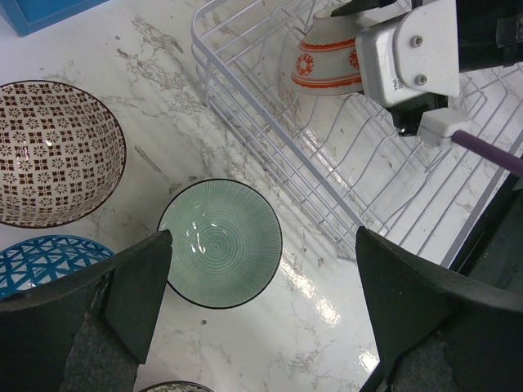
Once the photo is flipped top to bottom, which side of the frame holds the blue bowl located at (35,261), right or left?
Left
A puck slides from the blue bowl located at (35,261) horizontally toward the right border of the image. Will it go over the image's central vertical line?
Yes
